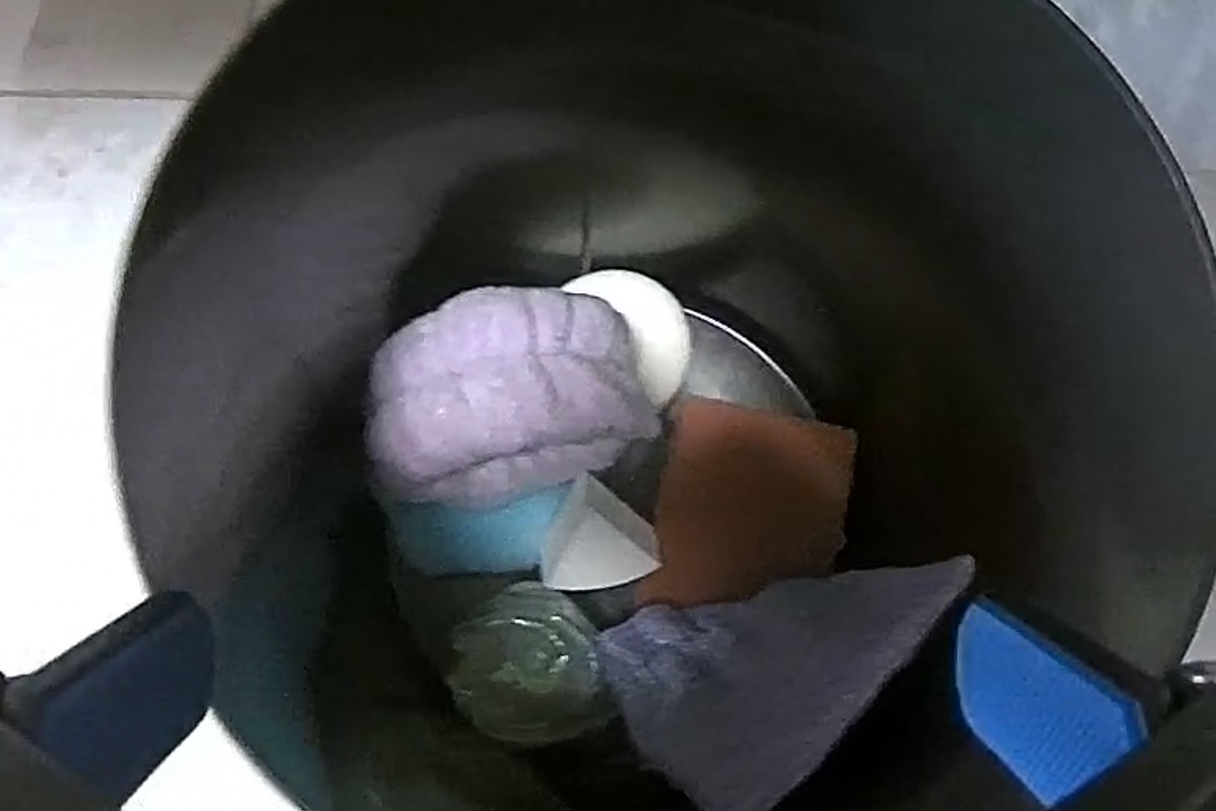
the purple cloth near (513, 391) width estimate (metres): 0.10
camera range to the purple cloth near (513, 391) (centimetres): 38
